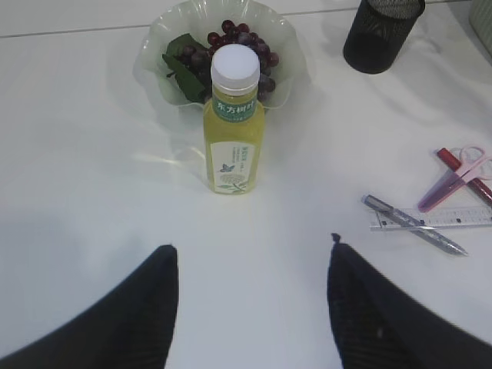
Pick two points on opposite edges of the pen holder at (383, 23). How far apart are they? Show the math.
Physical size ≈ 7.6 cm
Edges: (356, 14), (403, 42)
Size in the image = √((403 - 356)² + (42 - 14)²) = 55 px
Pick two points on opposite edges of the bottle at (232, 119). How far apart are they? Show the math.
Physical size ≈ 5.8 cm
Edges: (204, 119), (264, 119)
Size in the image = 264 - 204 = 60 px
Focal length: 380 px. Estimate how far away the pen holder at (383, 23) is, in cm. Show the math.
Depth = focal length · physical size / size in the image = 380 · 7.6 / 55 = 52.5 cm
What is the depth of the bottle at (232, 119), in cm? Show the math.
Depth = focal length · physical size / size in the image = 380 · 5.8 / 60 = 36.7 cm
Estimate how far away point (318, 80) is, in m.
0.572
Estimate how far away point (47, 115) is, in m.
0.514
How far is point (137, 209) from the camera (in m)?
0.460
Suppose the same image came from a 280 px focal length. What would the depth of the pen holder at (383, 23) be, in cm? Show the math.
Depth = focal length · physical size / size in the image = 280 · 7.6 / 55 = 38.7 cm
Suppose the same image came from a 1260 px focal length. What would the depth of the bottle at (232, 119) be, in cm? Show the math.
Depth = focal length · physical size / size in the image = 1260 · 5.8 / 60 = 121.8 cm
